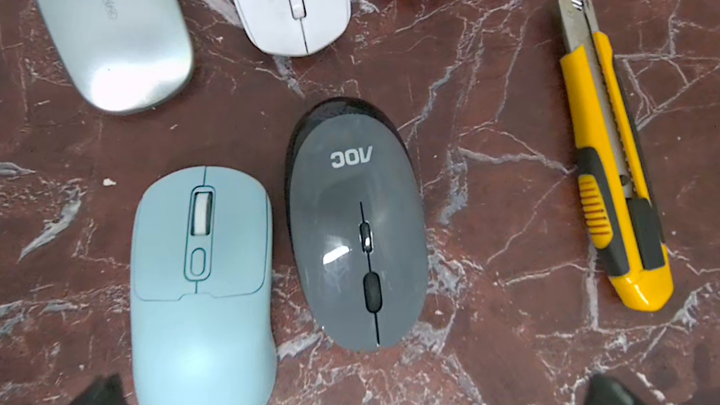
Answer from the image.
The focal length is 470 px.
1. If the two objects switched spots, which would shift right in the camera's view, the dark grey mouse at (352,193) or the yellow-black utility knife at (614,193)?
the dark grey mouse
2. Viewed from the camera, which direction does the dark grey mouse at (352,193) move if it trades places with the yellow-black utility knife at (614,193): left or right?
right
